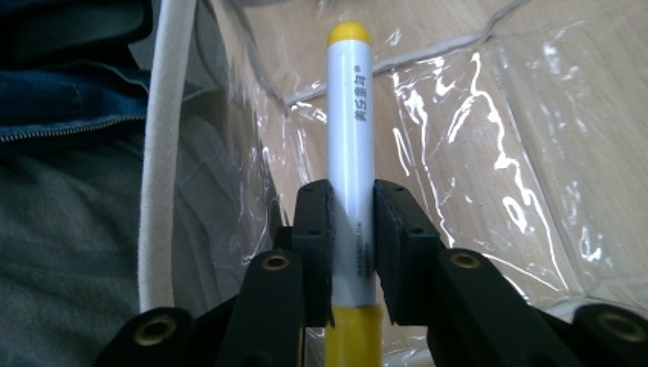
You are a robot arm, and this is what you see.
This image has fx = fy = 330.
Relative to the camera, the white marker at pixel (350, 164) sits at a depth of 0.11m.
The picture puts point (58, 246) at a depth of 0.23m.
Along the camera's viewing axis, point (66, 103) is 0.29m out.
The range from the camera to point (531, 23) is 0.30m.
